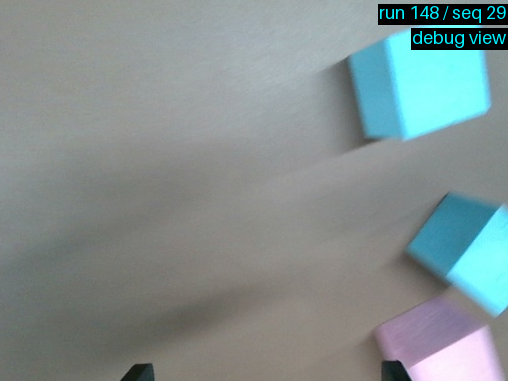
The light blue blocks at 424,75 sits 181 millimetres from the gripper's fingertips.
